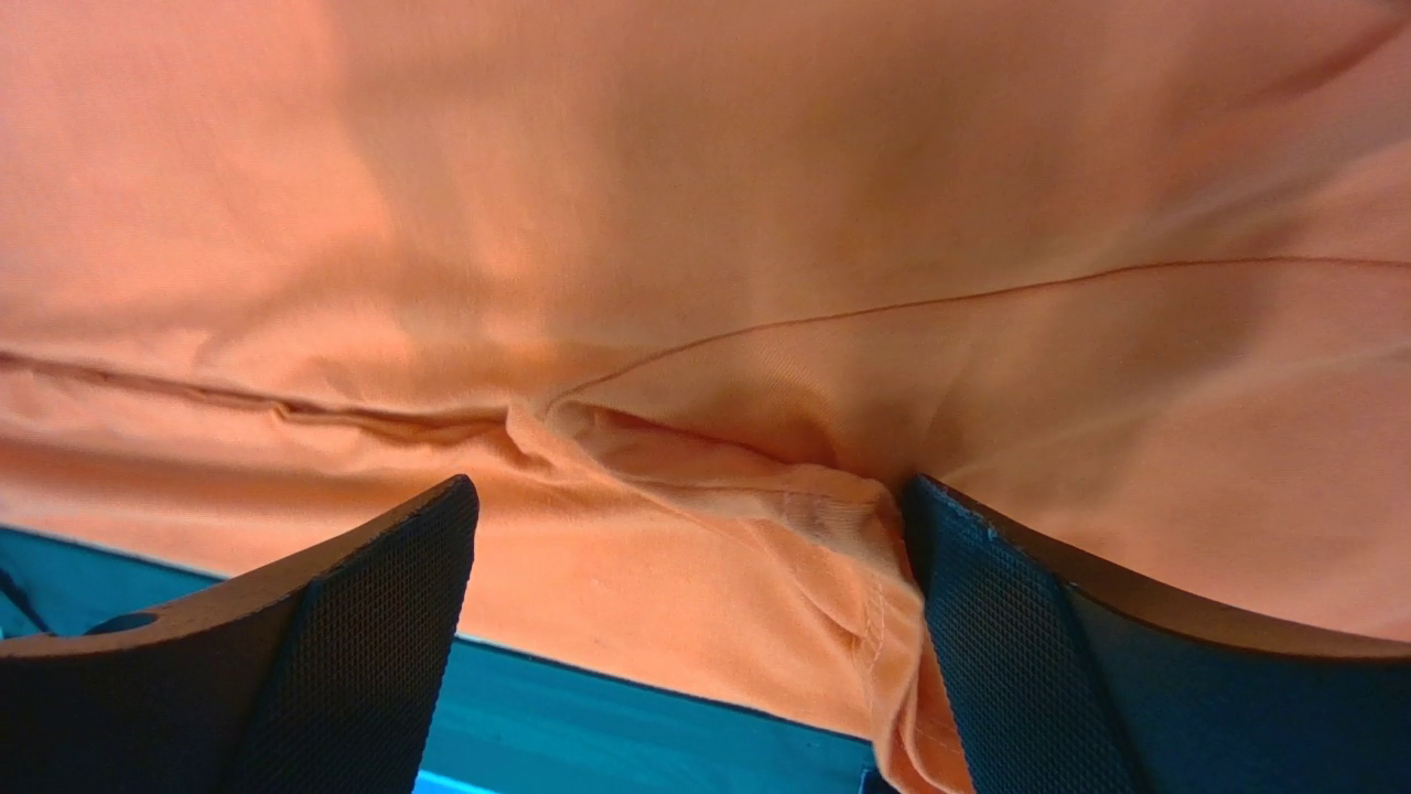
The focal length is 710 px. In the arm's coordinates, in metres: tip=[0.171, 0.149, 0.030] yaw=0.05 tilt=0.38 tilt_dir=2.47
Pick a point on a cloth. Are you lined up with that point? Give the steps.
Cloth: at (678, 263)
Going straight down, the gripper lands at: (703, 454)
Gap right in the image ≈ -0.007 m
Gap up in the image ≈ 0.041 m
Image right, in the arm's axes = (cos(yaw), sin(yaw)) = (cos(0.05), sin(0.05)) = (0.999, 0.050)
Image up, in the arm's axes = (-sin(yaw), cos(yaw)) = (-0.050, 0.999)
Move = gap right · image right + gap up · image up = -0.007 · (0.999, 0.050) + 0.041 · (-0.050, 0.999) = (-0.009, 0.041) m
New position = tip + move = (0.171, 0.149) + (-0.009, 0.041) = (0.162, 0.190) m
Length of the move = √((-0.009)² + 0.041²) = 0.042 m
Lined up (within 0.02 m)? 0.042 ≥ 0.02, so no
